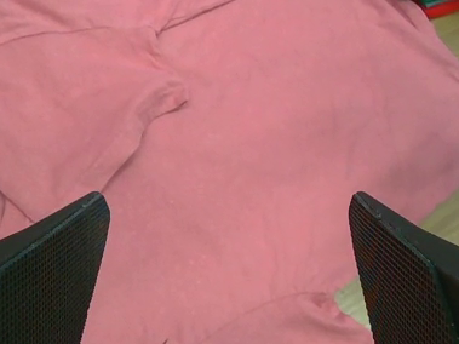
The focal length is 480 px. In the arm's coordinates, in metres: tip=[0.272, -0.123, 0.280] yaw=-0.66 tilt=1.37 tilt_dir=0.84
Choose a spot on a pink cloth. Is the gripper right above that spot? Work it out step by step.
Pink cloth: pixel (323, 90)
Going straight down, the gripper lands at: (125, 313)
Offset right in the picture ≈ 0.191 m
Offset up in the picture ≈ 0.246 m
Picture right, in the arm's axes = (cos(yaw), sin(yaw)) = (cos(-0.66), sin(-0.66)) = (0.790, -0.613)
Picture up, in the arm's axes = (-sin(yaw), cos(yaw)) = (0.613, 0.790)
Move = offset right · picture right + offset up · picture up = 0.191 · (0.790, -0.613) + 0.246 · (0.613, 0.790) = (0.302, 0.077) m
New position = tip + move = (0.272, -0.123) + (0.302, 0.077) = (0.574, -0.046) m
Distance to move = √(0.302² + 0.077²) = 0.312 m
Lined up (within 0.02 m)? 0.312 ≥ 0.02, so no
